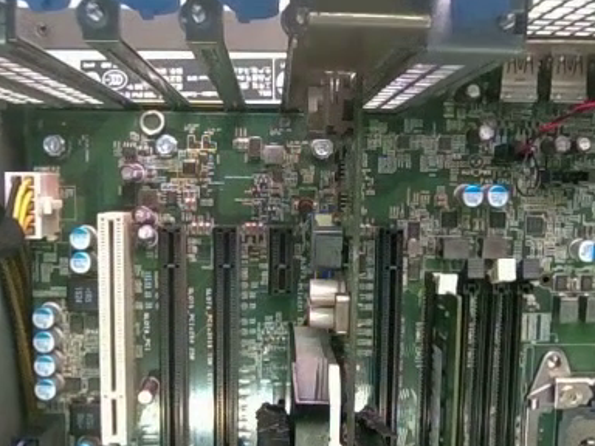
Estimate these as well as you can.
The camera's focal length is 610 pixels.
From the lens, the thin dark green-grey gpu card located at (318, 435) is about 14 cm away.
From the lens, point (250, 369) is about 23 cm away.
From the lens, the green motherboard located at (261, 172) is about 23 cm away.
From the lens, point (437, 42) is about 12 cm away.
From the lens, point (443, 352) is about 24 cm away.
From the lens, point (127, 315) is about 22 cm away.
